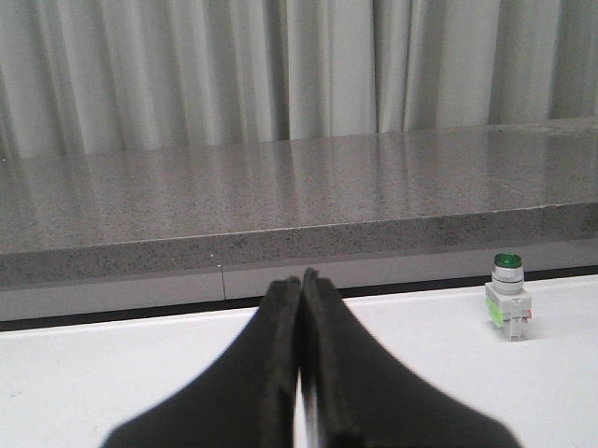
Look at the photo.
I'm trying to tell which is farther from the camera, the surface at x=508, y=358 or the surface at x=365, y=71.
Looks like the surface at x=365, y=71.

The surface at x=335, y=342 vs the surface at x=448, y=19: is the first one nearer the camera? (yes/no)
yes

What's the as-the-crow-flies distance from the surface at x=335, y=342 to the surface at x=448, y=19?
Roughly 47.4 inches.

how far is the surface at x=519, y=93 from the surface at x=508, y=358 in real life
It's about 39.1 inches.

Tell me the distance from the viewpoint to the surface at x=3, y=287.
That's 20.0 inches.

